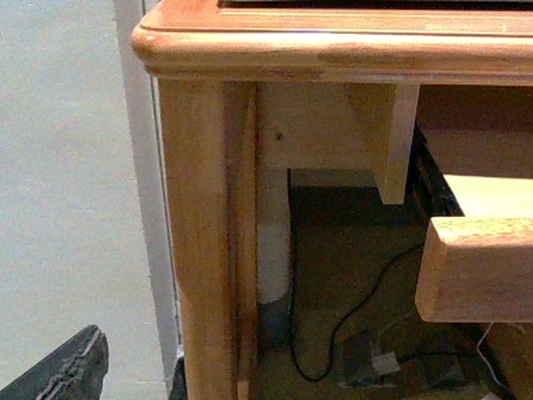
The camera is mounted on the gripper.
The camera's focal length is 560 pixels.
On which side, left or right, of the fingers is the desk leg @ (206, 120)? Easy: left.
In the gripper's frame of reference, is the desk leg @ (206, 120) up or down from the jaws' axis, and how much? Shift 3.7 centimetres down.
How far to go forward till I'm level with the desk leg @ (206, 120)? Around 23.7 centimetres to go.
